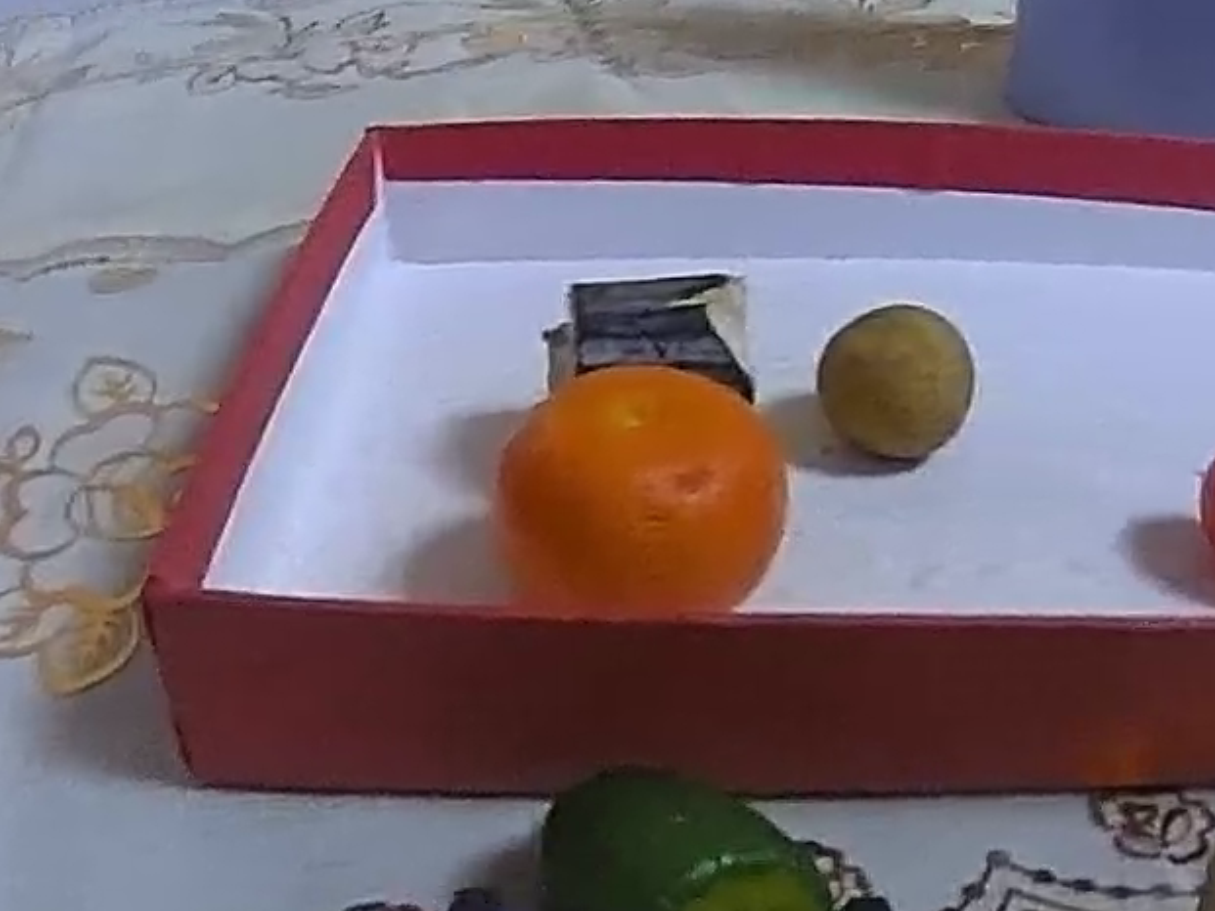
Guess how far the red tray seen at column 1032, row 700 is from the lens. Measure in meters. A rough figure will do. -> 0.18 meters.
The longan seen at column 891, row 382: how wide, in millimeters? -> 29 millimeters.
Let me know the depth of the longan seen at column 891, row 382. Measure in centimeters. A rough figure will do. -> 25 centimeters.
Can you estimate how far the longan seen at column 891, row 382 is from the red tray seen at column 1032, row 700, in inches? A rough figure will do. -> 3 inches.
